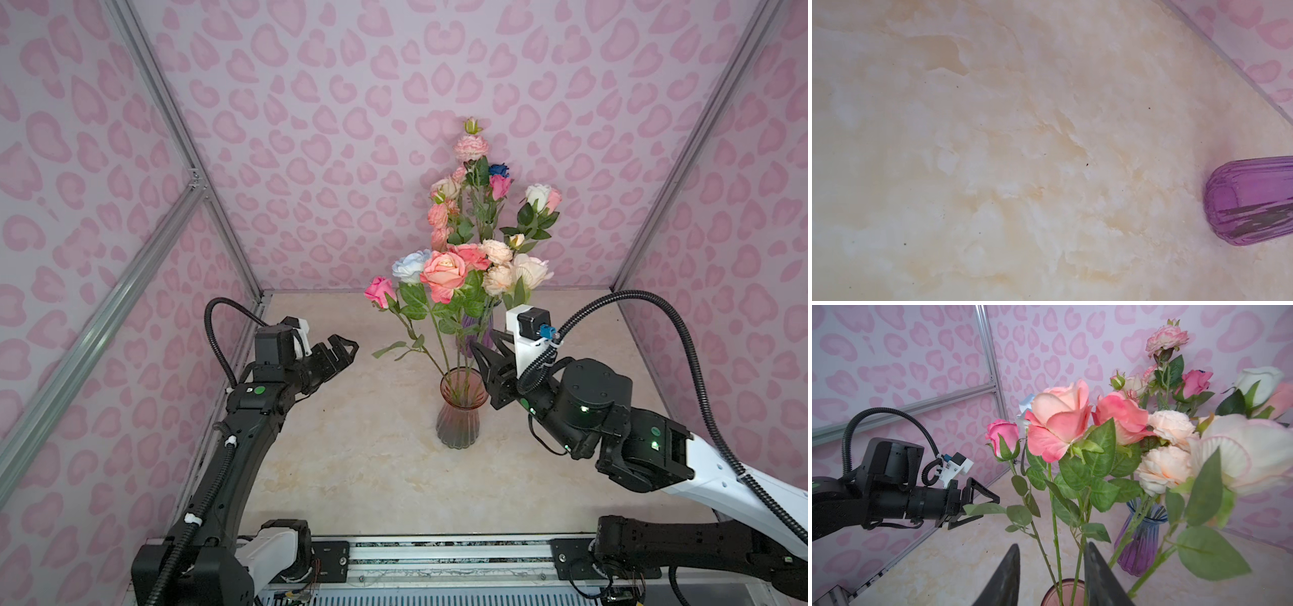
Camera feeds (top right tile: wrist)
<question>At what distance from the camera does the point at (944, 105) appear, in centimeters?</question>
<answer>31.1 centimeters</answer>
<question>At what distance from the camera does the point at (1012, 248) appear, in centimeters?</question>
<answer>30.7 centimeters</answer>
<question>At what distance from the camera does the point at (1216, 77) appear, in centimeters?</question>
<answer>51.7 centimeters</answer>
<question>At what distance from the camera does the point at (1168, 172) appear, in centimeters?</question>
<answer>41.8 centimeters</answer>
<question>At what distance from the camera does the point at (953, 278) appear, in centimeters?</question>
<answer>28.1 centimeters</answer>
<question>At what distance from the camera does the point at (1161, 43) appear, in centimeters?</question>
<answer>46.6 centimeters</answer>
